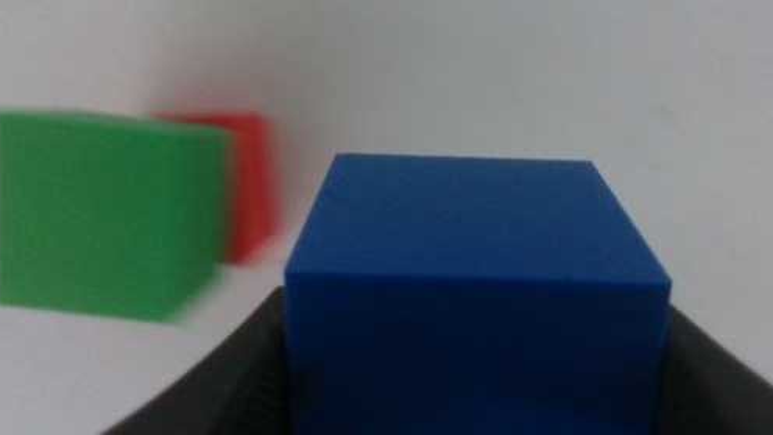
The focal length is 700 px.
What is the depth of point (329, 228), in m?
0.107
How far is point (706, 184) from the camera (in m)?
0.286
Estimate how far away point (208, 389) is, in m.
0.084
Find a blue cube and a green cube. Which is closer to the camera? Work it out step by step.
Blue cube: pixel (474, 282), depth ≈ 9.5 cm
Green cube: pixel (97, 212), depth ≈ 16.9 cm
Depths: 9.5 < 16.9
Closer to the camera: blue cube
